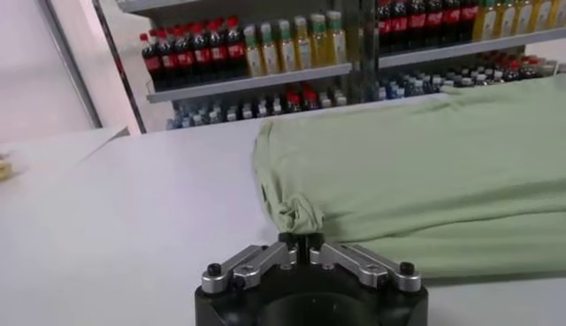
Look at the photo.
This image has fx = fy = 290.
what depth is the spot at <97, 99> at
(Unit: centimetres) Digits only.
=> 182.8
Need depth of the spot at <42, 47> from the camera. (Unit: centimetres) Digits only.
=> 154.6
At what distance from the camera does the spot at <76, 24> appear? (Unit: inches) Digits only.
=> 63.9
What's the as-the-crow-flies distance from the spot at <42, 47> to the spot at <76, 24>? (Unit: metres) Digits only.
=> 0.218
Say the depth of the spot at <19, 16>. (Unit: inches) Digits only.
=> 57.5
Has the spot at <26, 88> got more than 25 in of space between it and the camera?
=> yes
